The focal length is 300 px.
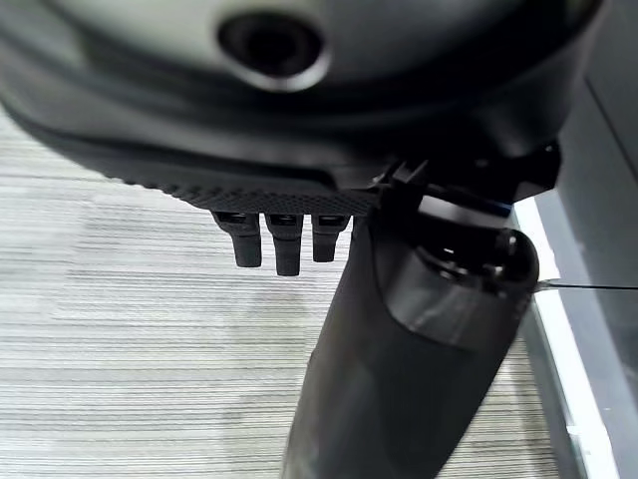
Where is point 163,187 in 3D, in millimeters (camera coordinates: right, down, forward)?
(-42, -16, 76)

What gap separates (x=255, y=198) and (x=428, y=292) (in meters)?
0.050

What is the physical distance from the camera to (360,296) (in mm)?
85

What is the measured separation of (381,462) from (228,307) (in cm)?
49.3

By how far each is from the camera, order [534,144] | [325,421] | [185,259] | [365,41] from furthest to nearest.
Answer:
[185,259], [325,421], [534,144], [365,41]

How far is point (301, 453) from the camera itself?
10.1 centimetres

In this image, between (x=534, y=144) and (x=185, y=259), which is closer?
(x=534, y=144)

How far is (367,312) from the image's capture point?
83mm

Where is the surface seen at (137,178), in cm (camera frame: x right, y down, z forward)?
(-4.5, -1.7, 7.0)

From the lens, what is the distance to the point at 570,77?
6.1cm

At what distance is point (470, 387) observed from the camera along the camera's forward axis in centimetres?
7.5

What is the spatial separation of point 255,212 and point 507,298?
7.1cm

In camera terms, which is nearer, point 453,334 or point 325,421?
point 453,334

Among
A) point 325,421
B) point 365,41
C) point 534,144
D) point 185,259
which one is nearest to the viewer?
point 365,41

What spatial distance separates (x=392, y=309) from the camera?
0.078 m

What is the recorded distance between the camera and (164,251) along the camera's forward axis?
0.558 metres

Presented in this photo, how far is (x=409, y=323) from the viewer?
0.250 feet

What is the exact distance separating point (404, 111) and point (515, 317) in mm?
53

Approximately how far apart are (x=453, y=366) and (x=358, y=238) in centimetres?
4.1

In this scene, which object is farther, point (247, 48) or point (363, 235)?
point (363, 235)

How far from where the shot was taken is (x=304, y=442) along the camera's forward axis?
4.01 inches

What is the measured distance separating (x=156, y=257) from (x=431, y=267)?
23.30 inches

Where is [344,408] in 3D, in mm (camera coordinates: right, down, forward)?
(3, 47, 90)
